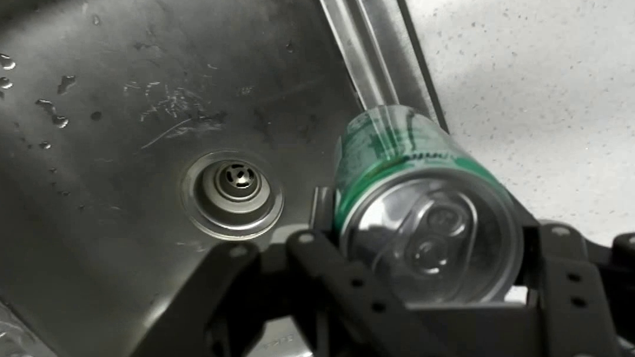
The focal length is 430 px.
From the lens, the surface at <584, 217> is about 352 millimeters away.
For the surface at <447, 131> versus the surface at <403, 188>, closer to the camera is the surface at <403, 188>.
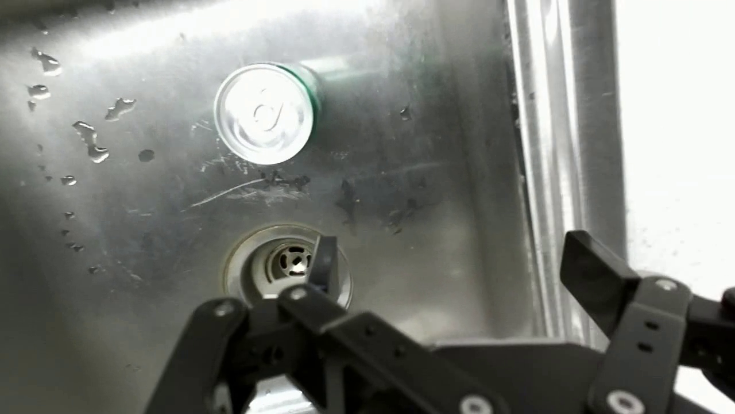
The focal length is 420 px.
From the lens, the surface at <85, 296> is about 336 millimeters away.
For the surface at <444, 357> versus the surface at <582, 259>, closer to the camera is the surface at <444, 357>.
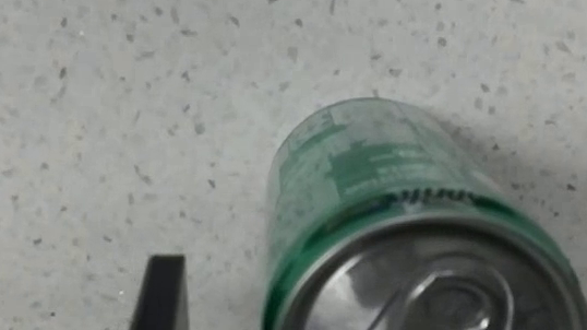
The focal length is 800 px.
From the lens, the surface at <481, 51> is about 222 millimeters away.
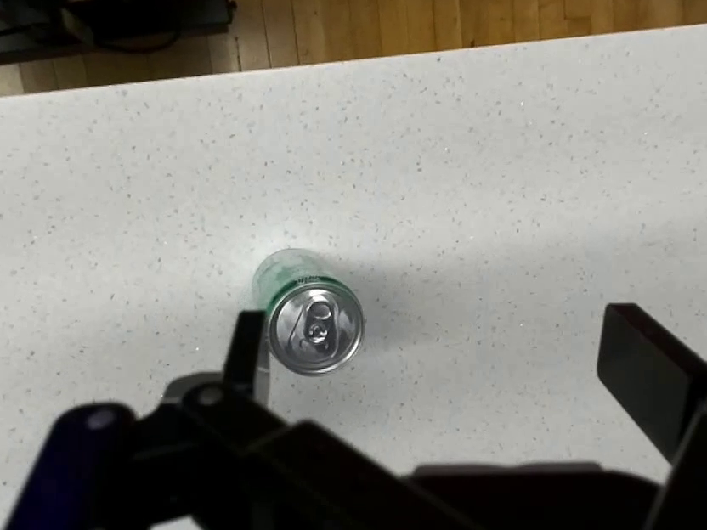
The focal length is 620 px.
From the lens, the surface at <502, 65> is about 440 millimeters away.
